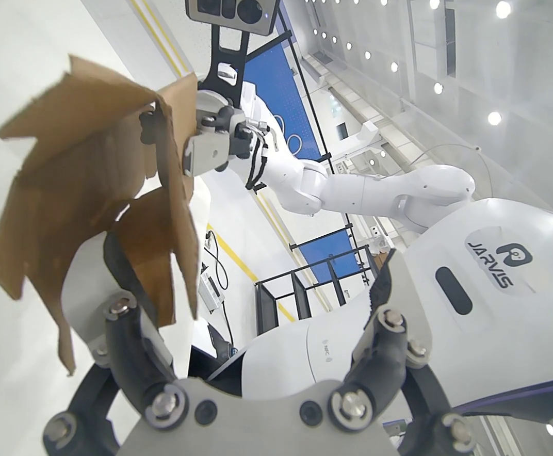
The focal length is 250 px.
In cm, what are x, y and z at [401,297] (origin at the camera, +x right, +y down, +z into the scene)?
(4.7, 2.6, 9.4)

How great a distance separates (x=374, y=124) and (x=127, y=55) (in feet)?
17.326

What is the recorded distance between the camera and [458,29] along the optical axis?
351.0cm

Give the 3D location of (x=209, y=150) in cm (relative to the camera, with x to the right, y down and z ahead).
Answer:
(-4.2, -4.9, 15.6)

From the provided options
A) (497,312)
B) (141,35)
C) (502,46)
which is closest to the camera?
(497,312)

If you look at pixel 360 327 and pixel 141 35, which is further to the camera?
pixel 141 35

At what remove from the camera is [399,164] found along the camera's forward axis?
17.573 ft

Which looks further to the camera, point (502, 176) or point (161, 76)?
point (502, 176)

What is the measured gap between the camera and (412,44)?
4321mm

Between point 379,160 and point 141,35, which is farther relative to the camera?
point 379,160

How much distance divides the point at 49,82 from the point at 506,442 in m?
6.123

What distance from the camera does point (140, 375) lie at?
60 millimetres

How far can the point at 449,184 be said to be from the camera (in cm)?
45.4

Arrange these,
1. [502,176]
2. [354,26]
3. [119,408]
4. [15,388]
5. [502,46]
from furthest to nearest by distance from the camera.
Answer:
[354,26] → [502,176] → [502,46] → [119,408] → [15,388]

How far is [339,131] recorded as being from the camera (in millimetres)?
5942

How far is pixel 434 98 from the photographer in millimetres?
4528

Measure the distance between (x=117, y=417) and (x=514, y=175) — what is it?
16.960 feet

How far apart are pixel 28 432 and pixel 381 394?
0.273 m

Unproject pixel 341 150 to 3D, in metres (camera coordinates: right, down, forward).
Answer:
(1.491, -1.778, 5.854)

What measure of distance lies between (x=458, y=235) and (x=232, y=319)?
5.442ft

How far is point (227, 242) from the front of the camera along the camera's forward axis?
7.165 ft

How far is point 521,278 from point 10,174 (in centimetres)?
56.1

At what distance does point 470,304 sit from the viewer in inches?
11.82
